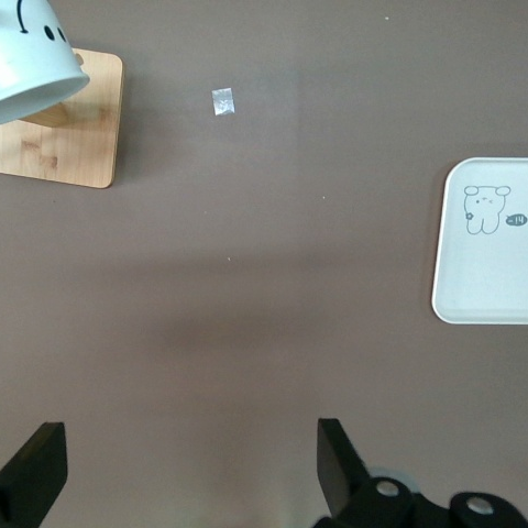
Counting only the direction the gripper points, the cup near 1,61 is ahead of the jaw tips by 10.4 centimeters.
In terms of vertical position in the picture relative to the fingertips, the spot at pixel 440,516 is further down.
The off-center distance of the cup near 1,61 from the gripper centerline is 12.1 centimeters left.
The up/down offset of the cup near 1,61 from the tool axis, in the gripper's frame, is 17.8 centimeters up.
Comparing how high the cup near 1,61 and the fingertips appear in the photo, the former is higher.
